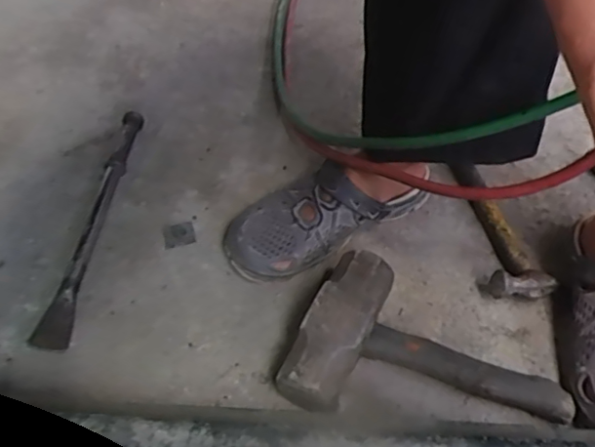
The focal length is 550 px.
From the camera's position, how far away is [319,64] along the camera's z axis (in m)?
0.86

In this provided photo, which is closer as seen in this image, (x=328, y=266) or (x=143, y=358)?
(x=143, y=358)

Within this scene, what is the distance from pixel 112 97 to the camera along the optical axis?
83.1 cm

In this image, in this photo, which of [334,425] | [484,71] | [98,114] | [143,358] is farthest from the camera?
[98,114]

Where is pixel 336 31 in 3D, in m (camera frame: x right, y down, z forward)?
(0.064, -0.319, 0.917)

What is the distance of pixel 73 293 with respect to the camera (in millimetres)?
599

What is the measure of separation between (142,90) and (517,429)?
68.7 cm

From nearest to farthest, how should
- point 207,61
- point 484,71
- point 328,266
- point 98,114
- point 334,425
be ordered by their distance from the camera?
point 334,425 → point 484,71 → point 328,266 → point 98,114 → point 207,61

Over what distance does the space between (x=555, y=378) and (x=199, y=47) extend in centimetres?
71.4

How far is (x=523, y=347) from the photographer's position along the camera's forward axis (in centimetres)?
55.6

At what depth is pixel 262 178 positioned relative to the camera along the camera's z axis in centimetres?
71.2

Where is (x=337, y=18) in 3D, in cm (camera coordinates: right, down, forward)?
(7.0, -35.4, 94.8)

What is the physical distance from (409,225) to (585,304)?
0.683ft

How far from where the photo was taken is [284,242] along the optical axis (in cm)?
60.3

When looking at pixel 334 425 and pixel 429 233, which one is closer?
pixel 334 425

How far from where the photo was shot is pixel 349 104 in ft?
2.68

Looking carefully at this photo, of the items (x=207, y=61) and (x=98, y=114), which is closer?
(x=98, y=114)

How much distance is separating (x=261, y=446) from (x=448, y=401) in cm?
20.2

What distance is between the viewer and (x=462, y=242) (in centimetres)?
64.4

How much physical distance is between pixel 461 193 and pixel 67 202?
0.48m

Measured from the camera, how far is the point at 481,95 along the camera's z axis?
0.51m

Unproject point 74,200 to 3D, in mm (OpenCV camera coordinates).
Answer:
(-285, -29, 703)

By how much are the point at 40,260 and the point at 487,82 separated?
52.0cm
